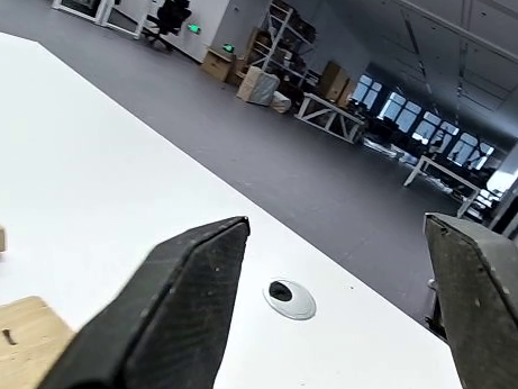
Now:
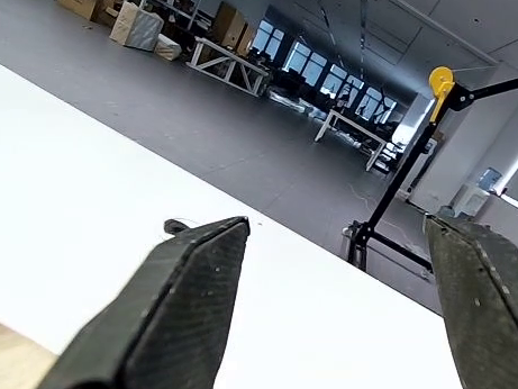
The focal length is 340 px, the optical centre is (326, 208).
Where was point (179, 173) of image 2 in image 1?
[285, 226]
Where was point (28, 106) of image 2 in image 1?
[179, 166]
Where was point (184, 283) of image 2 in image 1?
on the gripper
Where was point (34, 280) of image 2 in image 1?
hidden
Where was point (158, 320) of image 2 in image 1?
on the gripper
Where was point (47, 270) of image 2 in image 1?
hidden
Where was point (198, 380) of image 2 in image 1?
on the gripper
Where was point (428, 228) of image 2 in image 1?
on the gripper
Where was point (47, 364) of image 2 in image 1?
out of view
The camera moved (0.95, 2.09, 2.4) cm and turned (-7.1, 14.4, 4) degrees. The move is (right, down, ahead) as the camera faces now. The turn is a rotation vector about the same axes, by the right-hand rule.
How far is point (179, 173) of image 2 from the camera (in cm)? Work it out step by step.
In image 1: (285, 226)
Lens distortion: small
With the camera's turn undone = (285, 226) rotated by (7.1, -14.4, -4) degrees = (193, 190)
Parallax in y = 190 - 173 = 17 px
Pixels from centre = 190 - 208 = -18 px
Depth = (focal length × move down - pixels from centre × move ahead) / parallax = (340 × 2.09 - (-18) × 2.4) / 17 = (710.6 - (-43.2)) / 17 = 753.8 / 17 = 44.3 cm
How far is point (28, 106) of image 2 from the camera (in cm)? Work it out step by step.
In image 1: (179, 166)
Lens distortion: small
With the camera's turn undone = (179, 166) rotated by (7.1, -14.4, -4) degrees = (52, 127)
Parallax in x = 52 - 28 = 24 px
Pixels from centre = 52 - 326 = -274 px
Depth = (focal length × move right - pixels from centre × move ahead) / parallax = (340 × 0.95 - (-274) × 2.4) / 24 = (323 - (-657.6)) / 24 = 980.6 / 24 = 40.9 cm
